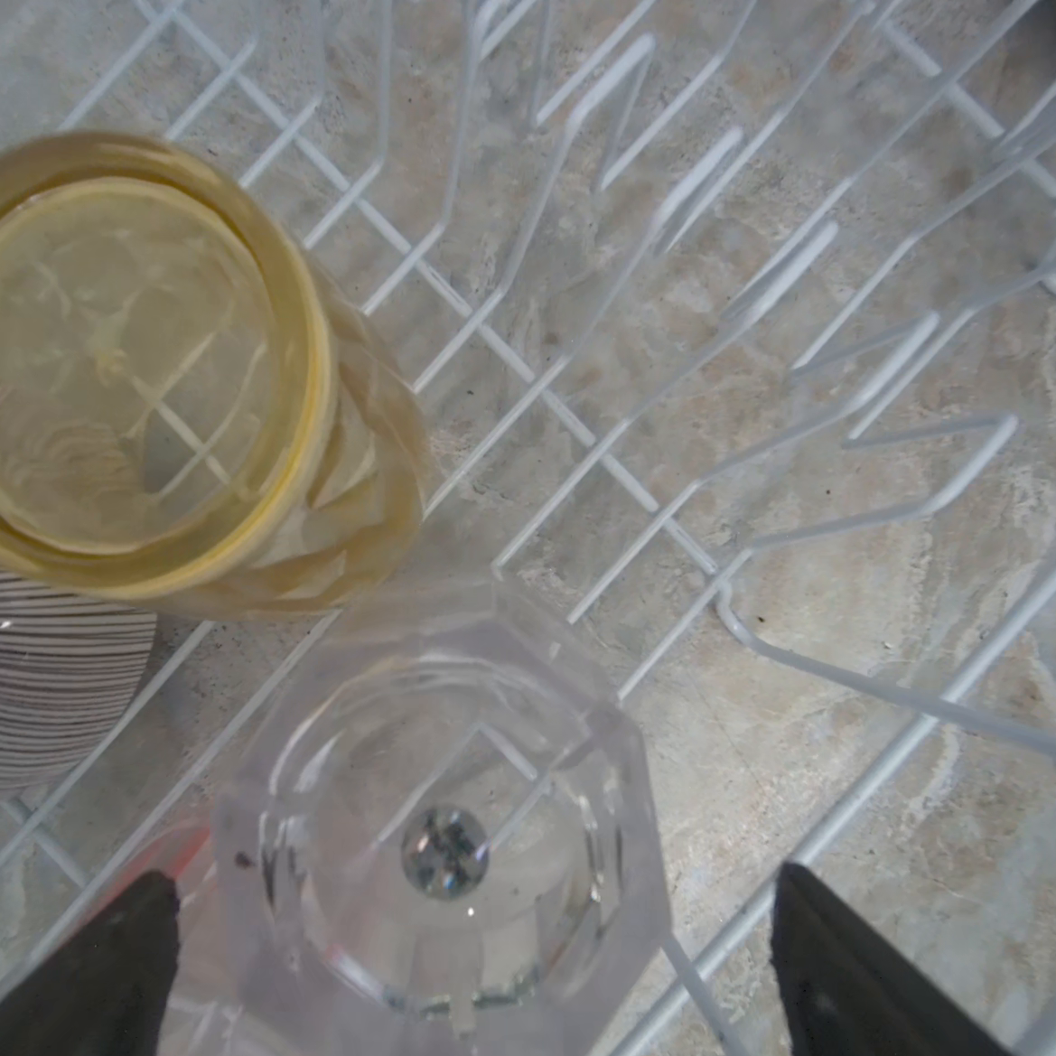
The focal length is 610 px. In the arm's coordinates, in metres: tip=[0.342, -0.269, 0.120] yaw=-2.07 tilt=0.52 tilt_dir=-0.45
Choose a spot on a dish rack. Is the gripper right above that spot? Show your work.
Dish rack: pixel (606, 103)
Where the gripper would land: (466, 741)
Gap right in the picture ≈ 0.049 m
Gap up in the picture ≈ 0.199 m
Picture right, in the arm's axes = (cos(yaw), sin(yaw)) = (cos(-2.07), sin(-2.07)) = (-0.479, -0.878)
Picture up, in the arm's axes = (-sin(yaw), cos(yaw)) = (0.878, -0.479)
Move = gap right × picture right + gap up × picture up = 0.049 × (-0.479, -0.878) + 0.199 × (0.878, -0.479) = (0.151, -0.138) m
New position = tip + move = (0.342, -0.269) + (0.151, -0.138) = (0.493, -0.407) m
Length of the move = √(0.151² + (-0.138)²) = 0.205 m
Lined up (within 0.02 m)? 0.205 ≥ 0.02, so no
